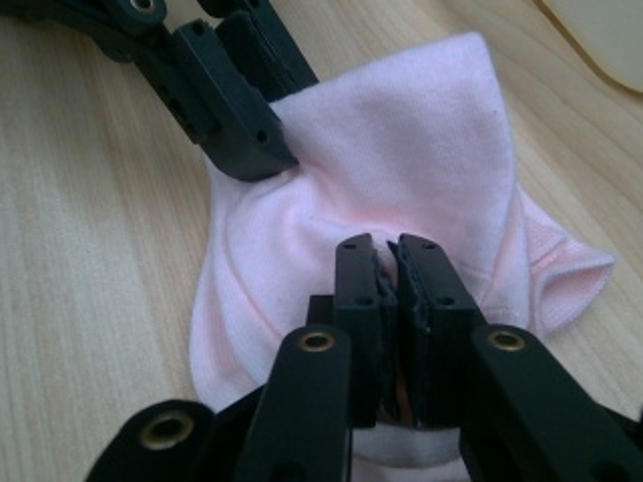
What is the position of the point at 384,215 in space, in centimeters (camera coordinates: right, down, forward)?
(1.5, -0.6, 10.2)

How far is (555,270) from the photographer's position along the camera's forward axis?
0.102 m

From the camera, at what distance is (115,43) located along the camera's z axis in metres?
0.098

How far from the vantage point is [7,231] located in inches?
4.98

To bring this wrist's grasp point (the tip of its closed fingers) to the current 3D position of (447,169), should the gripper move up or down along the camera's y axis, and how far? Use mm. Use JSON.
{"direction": "up", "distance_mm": 22}

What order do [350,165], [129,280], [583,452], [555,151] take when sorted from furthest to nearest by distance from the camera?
[555,151] → [129,280] → [350,165] → [583,452]

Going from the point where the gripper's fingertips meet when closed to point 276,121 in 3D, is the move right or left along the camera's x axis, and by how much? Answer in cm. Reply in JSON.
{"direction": "left", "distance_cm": 2.6}

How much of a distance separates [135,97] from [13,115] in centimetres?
3.8

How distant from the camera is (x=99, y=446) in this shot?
0.102 m

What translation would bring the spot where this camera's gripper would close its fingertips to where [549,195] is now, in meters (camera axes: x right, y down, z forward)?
(0.056, -0.021, 0.022)

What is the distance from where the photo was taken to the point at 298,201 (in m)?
0.105

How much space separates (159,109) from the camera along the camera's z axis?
0.147 meters

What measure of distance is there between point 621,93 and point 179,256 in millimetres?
163

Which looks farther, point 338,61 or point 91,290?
point 338,61

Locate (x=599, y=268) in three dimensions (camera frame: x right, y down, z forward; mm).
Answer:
(71, 7, 107)

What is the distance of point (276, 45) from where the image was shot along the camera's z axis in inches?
4.56

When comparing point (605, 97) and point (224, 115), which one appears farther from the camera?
point (605, 97)

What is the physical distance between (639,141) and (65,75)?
0.198 m

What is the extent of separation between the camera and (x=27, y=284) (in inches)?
4.72

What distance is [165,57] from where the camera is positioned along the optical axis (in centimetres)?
10.1

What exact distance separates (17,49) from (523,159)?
0.584 feet

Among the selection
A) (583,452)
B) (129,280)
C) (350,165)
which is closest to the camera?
(583,452)

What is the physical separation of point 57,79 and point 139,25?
0.078 m

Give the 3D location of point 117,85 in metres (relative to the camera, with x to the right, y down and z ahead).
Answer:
(-0.069, -0.053, 0.151)

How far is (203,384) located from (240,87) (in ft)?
0.222

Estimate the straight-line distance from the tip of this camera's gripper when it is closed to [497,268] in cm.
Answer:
3.0

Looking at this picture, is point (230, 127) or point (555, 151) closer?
point (230, 127)
